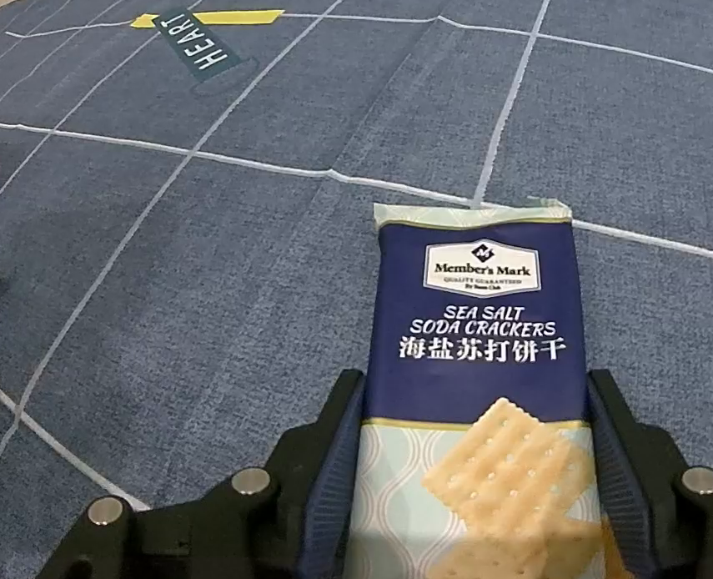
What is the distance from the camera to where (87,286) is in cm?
17.4

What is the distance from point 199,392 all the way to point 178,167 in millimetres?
105

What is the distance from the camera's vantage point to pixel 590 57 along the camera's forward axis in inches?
8.10

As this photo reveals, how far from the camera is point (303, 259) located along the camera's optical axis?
162 mm

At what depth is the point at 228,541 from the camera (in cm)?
6.8

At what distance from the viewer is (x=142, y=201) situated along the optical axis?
0.642 feet

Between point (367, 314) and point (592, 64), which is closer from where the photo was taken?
point (367, 314)

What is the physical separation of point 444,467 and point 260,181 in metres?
0.128

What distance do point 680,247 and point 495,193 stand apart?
2.52 inches

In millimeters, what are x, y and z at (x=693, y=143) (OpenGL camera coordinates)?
(130, 56, -162)

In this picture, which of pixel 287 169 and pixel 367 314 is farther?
pixel 287 169

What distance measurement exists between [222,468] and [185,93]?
0.627ft

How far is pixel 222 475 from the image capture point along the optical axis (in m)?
0.125

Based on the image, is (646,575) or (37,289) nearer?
(646,575)

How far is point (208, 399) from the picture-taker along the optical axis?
13.9 centimetres

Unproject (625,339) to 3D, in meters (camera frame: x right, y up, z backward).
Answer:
(0.072, -0.015, -0.125)

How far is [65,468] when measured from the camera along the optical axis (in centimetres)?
13.3

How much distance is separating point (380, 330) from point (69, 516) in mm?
109

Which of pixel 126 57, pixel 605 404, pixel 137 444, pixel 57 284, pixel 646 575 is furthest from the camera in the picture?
pixel 126 57

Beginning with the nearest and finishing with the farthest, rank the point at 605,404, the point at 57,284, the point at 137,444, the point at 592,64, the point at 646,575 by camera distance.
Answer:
the point at 646,575 → the point at 605,404 → the point at 137,444 → the point at 57,284 → the point at 592,64

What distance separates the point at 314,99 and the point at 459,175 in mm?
82

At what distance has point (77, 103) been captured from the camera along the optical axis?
0.267m

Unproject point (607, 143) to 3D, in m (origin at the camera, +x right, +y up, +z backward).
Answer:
(0.093, 0.055, -0.170)
